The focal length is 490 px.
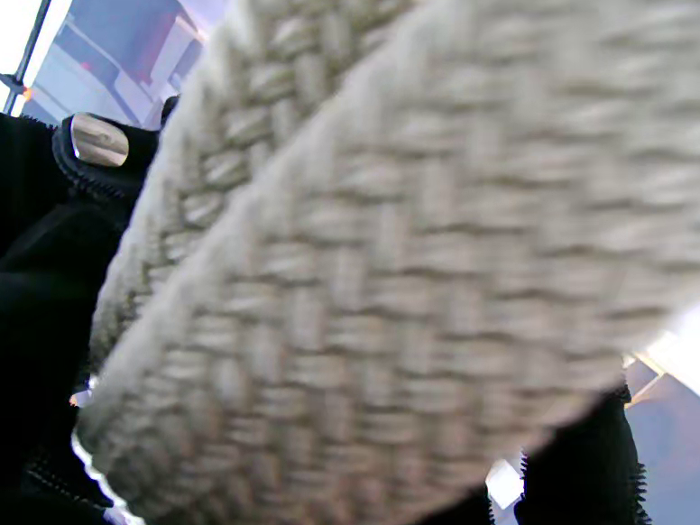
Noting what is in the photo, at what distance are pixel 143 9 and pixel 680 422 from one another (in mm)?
883

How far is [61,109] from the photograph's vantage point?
0.877 m

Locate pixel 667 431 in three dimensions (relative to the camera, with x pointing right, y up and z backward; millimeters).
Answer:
(205, -110, -322)

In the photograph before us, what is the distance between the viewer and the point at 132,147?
4.56 inches

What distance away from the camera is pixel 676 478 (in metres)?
0.311

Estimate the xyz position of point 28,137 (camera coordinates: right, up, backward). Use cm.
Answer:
(-10.2, 3.9, -15.3)

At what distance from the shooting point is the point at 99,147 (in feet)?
0.364

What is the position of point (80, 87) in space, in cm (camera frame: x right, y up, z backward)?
(-47.0, 30.3, -85.7)

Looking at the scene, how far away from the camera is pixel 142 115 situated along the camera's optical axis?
76.4cm

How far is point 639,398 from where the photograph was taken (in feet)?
1.100

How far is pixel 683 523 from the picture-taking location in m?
0.303

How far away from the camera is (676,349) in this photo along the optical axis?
33.5 cm

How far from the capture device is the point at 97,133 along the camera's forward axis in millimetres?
112
